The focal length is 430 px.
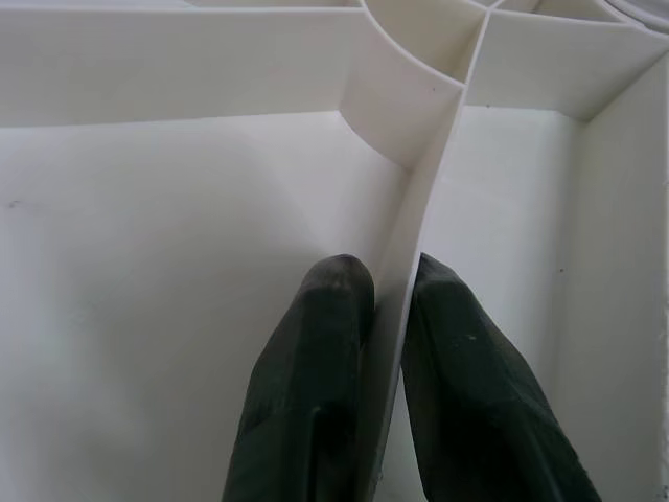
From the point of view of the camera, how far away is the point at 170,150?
0.12m

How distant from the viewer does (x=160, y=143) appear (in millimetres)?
119

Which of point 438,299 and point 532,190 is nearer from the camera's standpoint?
point 438,299

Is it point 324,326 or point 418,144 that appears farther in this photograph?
point 418,144

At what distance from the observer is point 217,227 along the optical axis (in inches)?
4.46

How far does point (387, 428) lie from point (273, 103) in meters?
0.10

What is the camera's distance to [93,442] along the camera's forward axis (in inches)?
3.44

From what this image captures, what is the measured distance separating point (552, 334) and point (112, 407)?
0.11 meters

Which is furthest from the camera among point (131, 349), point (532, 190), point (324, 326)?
point (532, 190)

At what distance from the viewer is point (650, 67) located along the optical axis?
5.00 inches

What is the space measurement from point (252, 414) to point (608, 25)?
0.13m

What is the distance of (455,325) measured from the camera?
67 millimetres

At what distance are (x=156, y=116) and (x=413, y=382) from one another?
0.330 feet

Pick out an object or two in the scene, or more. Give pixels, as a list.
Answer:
- thin rib (419, 208)

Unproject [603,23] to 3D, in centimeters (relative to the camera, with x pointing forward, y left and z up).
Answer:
(11.8, -7.3, 6.3)

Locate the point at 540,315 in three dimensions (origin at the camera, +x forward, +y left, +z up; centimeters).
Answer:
(11.9, -5.7, -1.8)

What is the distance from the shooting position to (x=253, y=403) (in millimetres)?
62

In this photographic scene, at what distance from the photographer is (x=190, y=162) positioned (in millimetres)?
119
